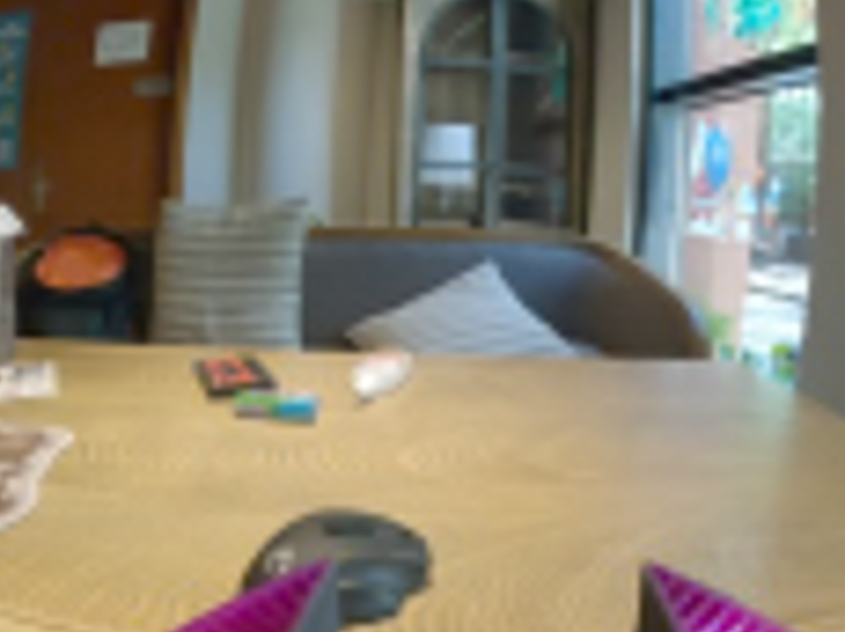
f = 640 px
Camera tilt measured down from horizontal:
11°
